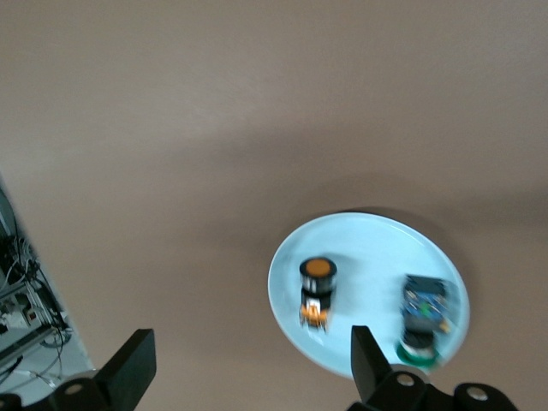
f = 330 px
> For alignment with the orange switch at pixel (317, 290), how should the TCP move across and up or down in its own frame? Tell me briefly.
Shift 1.8 inches right and 0.9 inches down.
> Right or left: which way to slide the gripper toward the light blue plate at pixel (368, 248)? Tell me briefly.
Should be right.
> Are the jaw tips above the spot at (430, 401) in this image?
Yes.
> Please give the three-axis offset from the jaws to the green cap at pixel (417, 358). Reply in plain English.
5.4 inches right, 3.3 inches down and 5.0 inches forward from the fingertips.
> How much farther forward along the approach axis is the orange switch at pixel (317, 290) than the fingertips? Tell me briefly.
5.3 inches ahead.
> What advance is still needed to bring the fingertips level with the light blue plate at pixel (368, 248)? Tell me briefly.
That'd be 5.8 inches.
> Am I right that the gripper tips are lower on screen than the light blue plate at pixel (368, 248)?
Yes.
